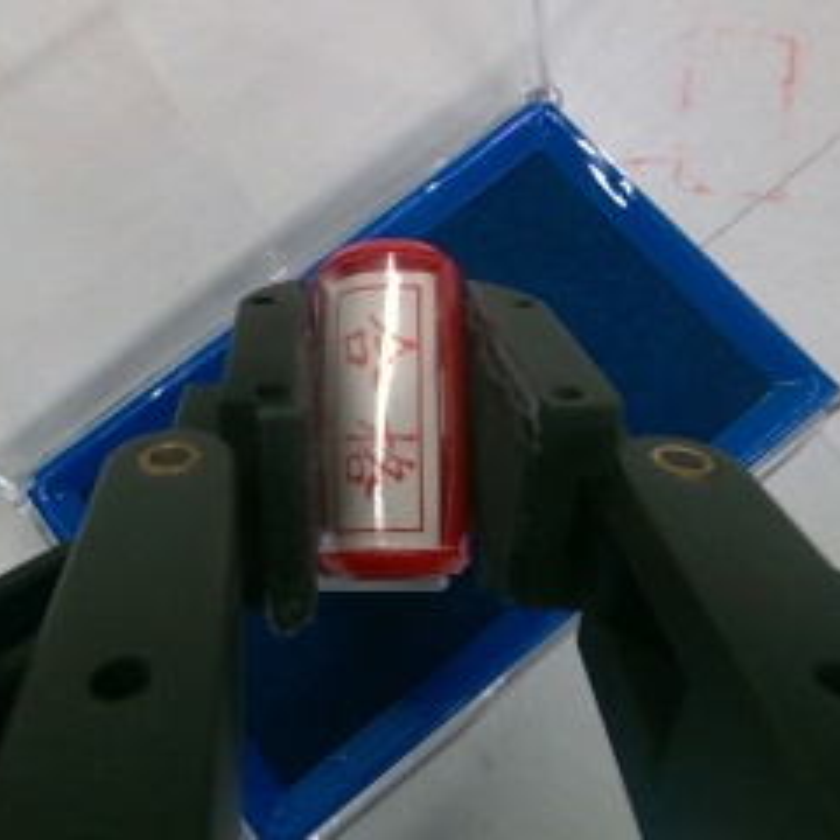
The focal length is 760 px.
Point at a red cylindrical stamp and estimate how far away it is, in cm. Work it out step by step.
Location: (386, 341)
Edge pixels: (387, 242), (392, 578)
Apparent size = √((392 − 387)² + (578 − 242)²) = 336 px
Real size ≈ 4.6 cm
Distance from the camera = focal length × real size ÷ apparent size = 760 × 4.6 ÷ 336 = 10.4 cm
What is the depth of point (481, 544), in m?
0.101
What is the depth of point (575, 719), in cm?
14.4
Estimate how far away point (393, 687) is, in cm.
13.5
